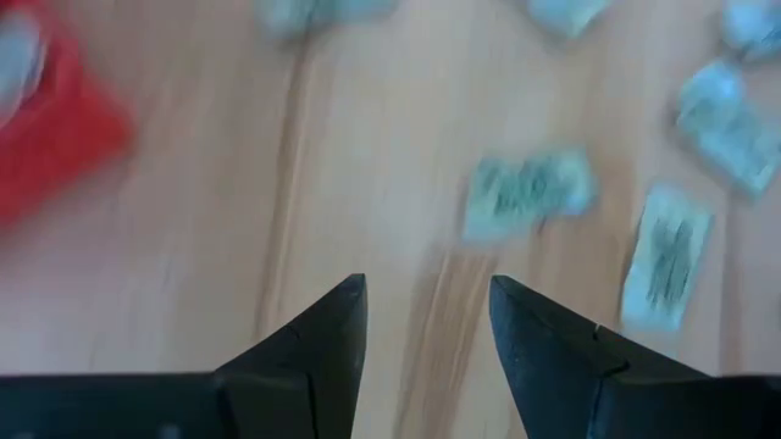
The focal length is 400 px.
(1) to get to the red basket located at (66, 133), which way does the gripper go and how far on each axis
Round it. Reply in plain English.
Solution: 5 in left, 2 in up and 1 in forward in the hand's frame.
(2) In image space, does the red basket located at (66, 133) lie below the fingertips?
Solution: No.
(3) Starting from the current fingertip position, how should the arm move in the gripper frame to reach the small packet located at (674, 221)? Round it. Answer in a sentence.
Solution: I'd say 4 in right, 0 in up and 2 in forward.
